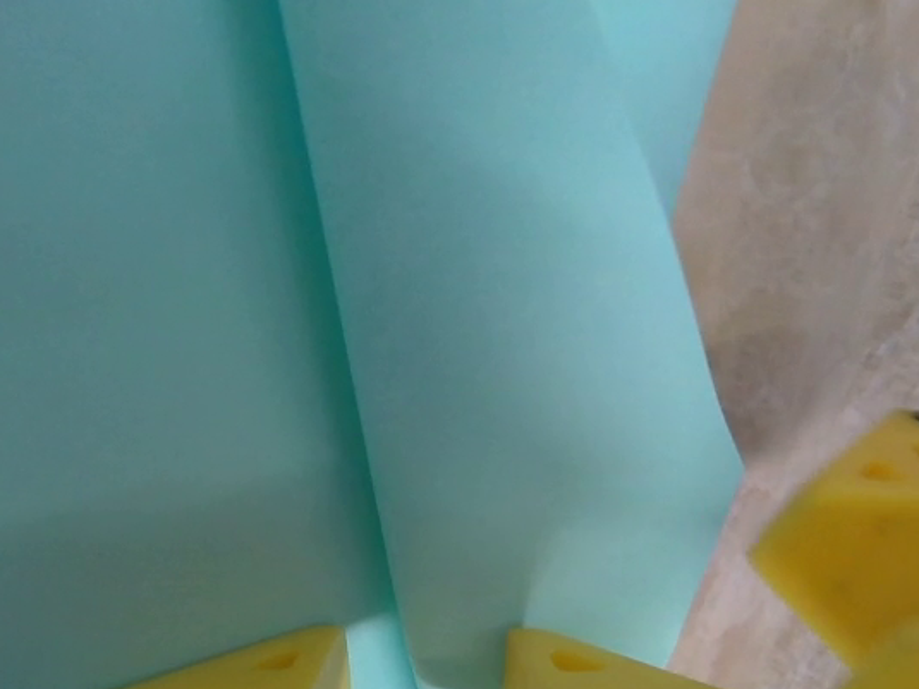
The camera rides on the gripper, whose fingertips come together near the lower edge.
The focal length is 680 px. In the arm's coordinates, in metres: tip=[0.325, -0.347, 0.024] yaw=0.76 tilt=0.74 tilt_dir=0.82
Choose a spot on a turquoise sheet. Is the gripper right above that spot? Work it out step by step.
Turquoise sheet: pixel (129, 217)
Going straight down, the gripper lands at: (413, 649)
Gap right in the picture ≈ -0.027 m
Gap up in the picture ≈ 0.062 m
Picture right, in the arm's axes = (cos(yaw), sin(yaw)) = (cos(0.76), sin(0.76)) = (0.725, 0.689)
Picture up, in the arm's axes = (-sin(yaw), cos(yaw)) = (-0.689, 0.725)
Move = gap right × picture right + gap up × picture up = -0.027 × (0.725, 0.689) + 0.062 × (-0.689, 0.725) = (-0.062, 0.026) m
Goal = tip + move = (0.325, -0.347) + (-0.062, 0.026) = (0.263, -0.321) m
Distance to move = √((-0.062)² + 0.026²) = 0.067 m
Lined up (within 0.02 m)? 0.067 ≥ 0.02, so no
